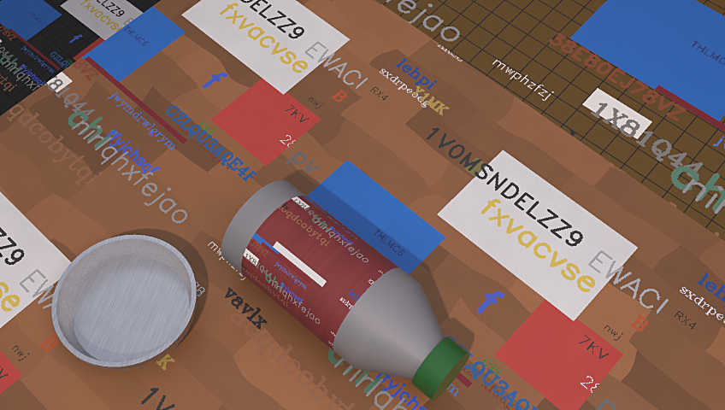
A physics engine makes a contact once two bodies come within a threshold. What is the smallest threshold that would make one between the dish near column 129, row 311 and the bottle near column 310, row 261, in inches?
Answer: 0.7
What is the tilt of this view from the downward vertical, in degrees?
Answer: 30
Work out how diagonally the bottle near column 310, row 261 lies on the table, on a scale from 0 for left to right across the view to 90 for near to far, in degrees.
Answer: 41
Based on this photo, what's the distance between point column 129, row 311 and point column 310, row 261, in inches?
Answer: 4.5
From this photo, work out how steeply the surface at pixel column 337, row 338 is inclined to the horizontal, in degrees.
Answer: 67
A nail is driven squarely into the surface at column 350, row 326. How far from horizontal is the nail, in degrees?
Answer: 47
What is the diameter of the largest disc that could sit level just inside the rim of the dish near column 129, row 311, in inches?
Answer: 2.8
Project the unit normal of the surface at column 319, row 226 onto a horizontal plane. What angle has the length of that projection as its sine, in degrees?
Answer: 23
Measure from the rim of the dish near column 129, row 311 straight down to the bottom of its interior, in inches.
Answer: 0.6
